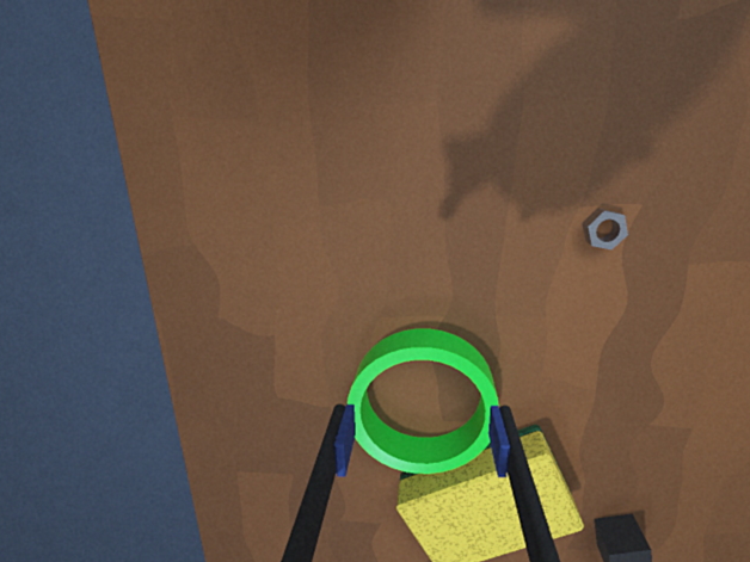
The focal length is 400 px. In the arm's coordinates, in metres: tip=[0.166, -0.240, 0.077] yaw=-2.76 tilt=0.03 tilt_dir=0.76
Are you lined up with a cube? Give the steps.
Cube: at (622, 544)
Going straight down, the gripper lands at: (429, 269)
Offset right in the picture: about 0.137 m
Offset up in the picture: about -0.190 m
Picture right, in the arm's axes = (cos(yaw), sin(yaw)) = (cos(-2.76), sin(-2.76)) = (-0.928, -0.372)
Picture up, in the arm's axes = (-sin(yaw), cos(yaw)) = (0.372, -0.928)
Move = offset right * picture right + offset up * picture up = 0.137 * (-0.928, -0.372) + (-0.190) * (0.372, -0.928) = (-0.198, 0.125) m
New position = tip + move = (0.166, -0.240) + (-0.198, 0.125) = (-0.032, -0.115) m
Distance to move = sqrt((-0.198)^2 + 0.125^2) = 0.234 m
Lined up (within 0.02 m)? 0.234 >= 0.02, so no
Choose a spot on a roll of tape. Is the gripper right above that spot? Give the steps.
Roll of tape: at (417, 448)
Going straight down, the gripper lands at: (429, 269)
Offset right in the picture: about -0.006 m
Offset up in the picture: about -0.123 m
Picture right, in the arm's axes = (cos(yaw), sin(yaw)) = (cos(-2.76), sin(-2.76)) = (-0.928, -0.372)
Picture up, in the arm's axes = (-sin(yaw), cos(yaw)) = (0.372, -0.928)
Move = offset right * picture right + offset up * picture up = -0.006 * (-0.928, -0.372) + (-0.123) * (0.372, -0.928) = (-0.040, 0.116) m
New position = tip + move = (0.166, -0.240) + (-0.040, 0.116) = (0.126, -0.124) m
Distance to move = sqrt((-0.040)^2 + 0.116^2) = 0.123 m
Lined up (within 0.02 m)? 0.123 >= 0.02, so no
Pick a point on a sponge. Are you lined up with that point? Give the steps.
Sponge: at (483, 506)
Going straight down, the gripper lands at: (429, 269)
Offset right in the picture: about 0.037 m
Offset up in the picture: about -0.150 m
Picture right, in the arm's axes = (cos(yaw), sin(yaw)) = (cos(-2.76), sin(-2.76)) = (-0.928, -0.372)
Picture up, in the arm's axes = (-sin(yaw), cos(yaw)) = (0.372, -0.928)
Move = offset right * picture right + offset up * picture up = 0.037 * (-0.928, -0.372) + (-0.150) * (0.372, -0.928) = (-0.090, 0.125) m
New position = tip + move = (0.166, -0.240) + (-0.090, 0.125) = (0.076, -0.115) m
Distance to move = sqrt((-0.090)^2 + 0.125^2) = 0.154 m
Lined up (within 0.02 m)? 0.154 >= 0.02, so no
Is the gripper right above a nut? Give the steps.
Nut: at (612, 235)
Going straight down, the gripper lands at: (429, 269)
Offset right in the picture: about 0.101 m
Offset up in the picture: about 0.023 m
Picture right, in the arm's axes = (cos(yaw), sin(yaw)) = (cos(-2.76), sin(-2.76)) = (-0.928, -0.372)
Picture up, in the arm's axes = (-sin(yaw), cos(yaw)) = (0.372, -0.928)
Move = offset right * picture right + offset up * picture up = 0.101 * (-0.928, -0.372) + 0.023 * (0.372, -0.928) = (-0.085, -0.059) m
New position = tip + move = (0.166, -0.240) + (-0.085, -0.059) = (0.081, -0.299) m
Distance to move = sqrt((-0.085)^2 + (-0.059)^2) = 0.103 m
Lined up (within 0.02 m)? 0.103 >= 0.02, so no
